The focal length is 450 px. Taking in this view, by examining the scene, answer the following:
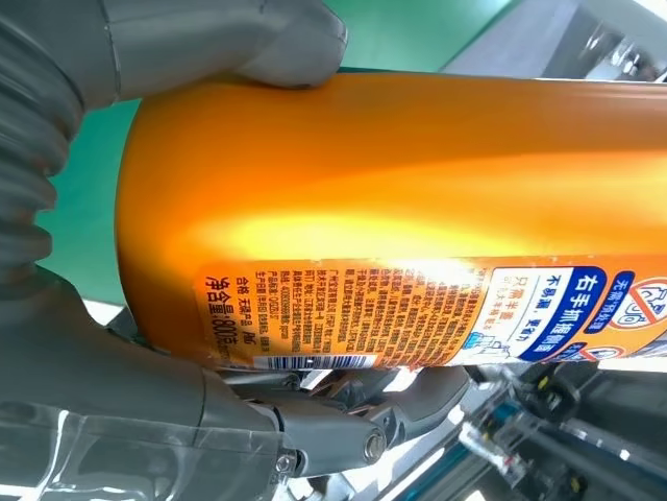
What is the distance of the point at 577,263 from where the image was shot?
0.09m

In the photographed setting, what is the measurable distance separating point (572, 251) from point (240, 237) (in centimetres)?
6.6

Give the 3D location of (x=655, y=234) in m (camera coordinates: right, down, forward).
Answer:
(0.067, -0.003, 0.099)

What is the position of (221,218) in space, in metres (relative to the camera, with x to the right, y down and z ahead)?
(-0.021, -0.006, 0.083)

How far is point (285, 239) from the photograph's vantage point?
8.5 centimetres

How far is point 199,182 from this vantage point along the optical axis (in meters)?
0.08

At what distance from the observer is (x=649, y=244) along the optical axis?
0.10m

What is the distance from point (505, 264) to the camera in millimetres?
93

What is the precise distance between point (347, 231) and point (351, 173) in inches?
0.43

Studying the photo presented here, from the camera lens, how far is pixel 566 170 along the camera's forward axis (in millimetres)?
93

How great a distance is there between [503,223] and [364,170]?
0.03m

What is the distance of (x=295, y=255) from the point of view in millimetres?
86

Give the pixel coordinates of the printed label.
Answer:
[470,308]

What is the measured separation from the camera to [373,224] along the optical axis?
0.09 meters
